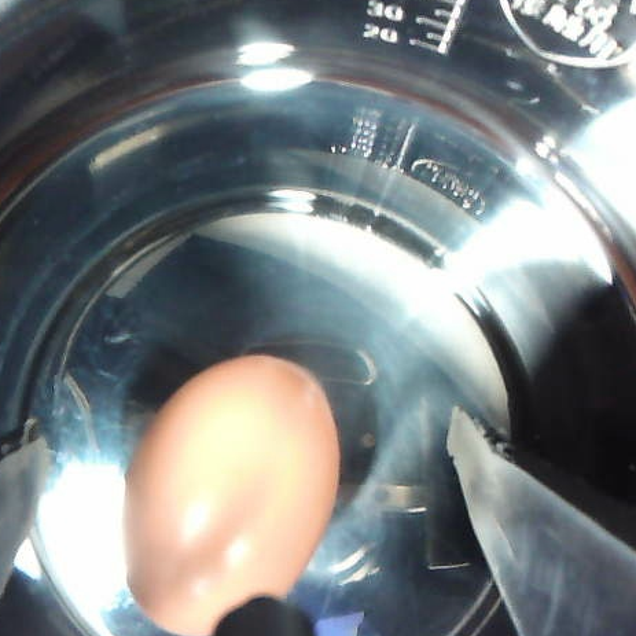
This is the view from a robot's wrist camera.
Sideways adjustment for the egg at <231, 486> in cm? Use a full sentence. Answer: I need to move sideways to line up with the egg at <231, 486>, and the move is 0.4 cm to the left.
